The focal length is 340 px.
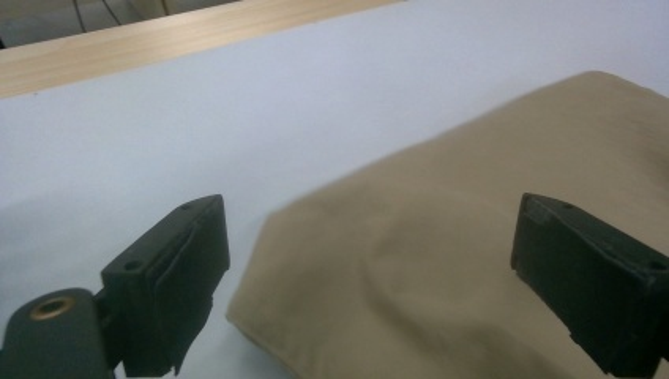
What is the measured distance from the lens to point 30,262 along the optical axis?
0.486 ft

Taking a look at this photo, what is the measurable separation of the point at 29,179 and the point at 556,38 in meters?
0.401

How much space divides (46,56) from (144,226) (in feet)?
0.690

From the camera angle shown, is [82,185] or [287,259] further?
[82,185]

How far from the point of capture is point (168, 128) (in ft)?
0.661

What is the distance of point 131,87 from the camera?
0.723 ft

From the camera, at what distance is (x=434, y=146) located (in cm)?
18.8

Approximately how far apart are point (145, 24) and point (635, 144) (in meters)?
0.373

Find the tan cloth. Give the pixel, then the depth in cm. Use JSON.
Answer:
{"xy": [442, 261], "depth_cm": 14.4}

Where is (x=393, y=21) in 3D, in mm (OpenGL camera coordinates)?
(51, 148, -299)

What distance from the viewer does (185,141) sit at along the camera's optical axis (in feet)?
0.646

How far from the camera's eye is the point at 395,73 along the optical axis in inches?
9.95

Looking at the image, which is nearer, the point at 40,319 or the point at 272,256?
the point at 40,319

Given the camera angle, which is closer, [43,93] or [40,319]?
[40,319]

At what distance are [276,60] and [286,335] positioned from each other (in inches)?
7.66

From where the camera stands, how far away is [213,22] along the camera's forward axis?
313mm

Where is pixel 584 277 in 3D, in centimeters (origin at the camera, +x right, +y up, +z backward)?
(5.3, -1.9, -7.3)

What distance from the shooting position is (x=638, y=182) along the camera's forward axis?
0.171 meters
